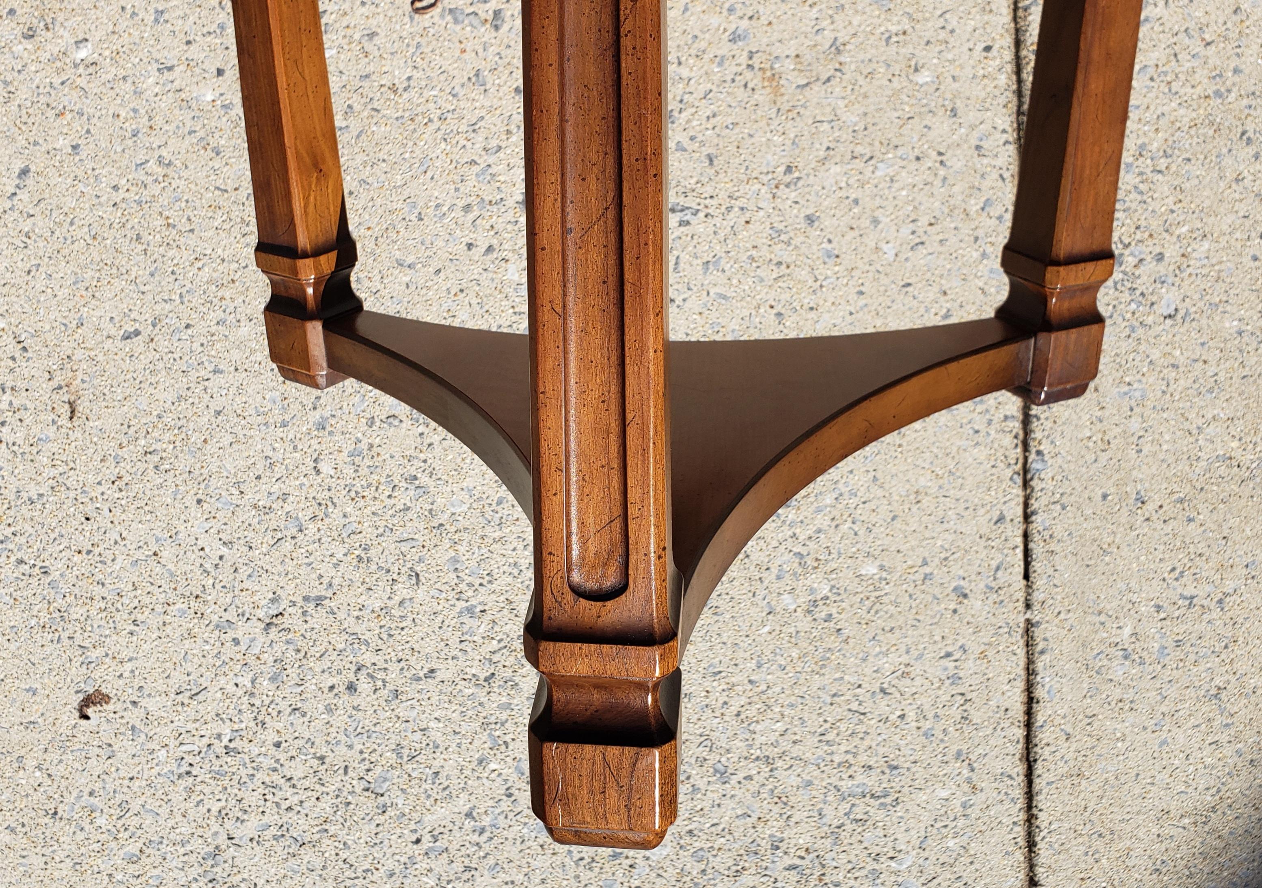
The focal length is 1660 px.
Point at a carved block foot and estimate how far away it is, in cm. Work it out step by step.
Position in the image: (606, 759)
Endpoints: (605, 679), (606, 845)
Apparent size = sqrt((606 - 605)^2 + (845 - 679)^2) = 166 px
Actual size: about 5.2 cm
Distance from the camera = focal length * actual size / apparent size = 1660 * 5.2 / 166 = 52.0 cm
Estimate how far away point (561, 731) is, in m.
0.521
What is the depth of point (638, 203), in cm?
48.7
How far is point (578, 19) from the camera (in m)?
0.477
